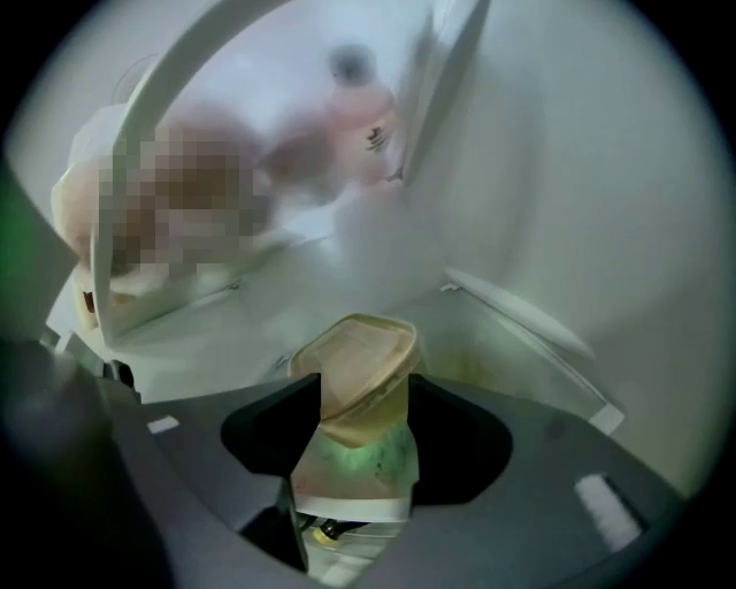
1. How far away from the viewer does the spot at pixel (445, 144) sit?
10.0 cm.
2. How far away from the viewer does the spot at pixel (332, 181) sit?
16.7 cm.
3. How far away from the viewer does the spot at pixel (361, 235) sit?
27.8 cm.
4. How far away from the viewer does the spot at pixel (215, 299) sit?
27.2 cm.
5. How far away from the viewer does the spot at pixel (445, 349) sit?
22.1 cm.
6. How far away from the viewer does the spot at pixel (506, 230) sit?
9.4 cm.
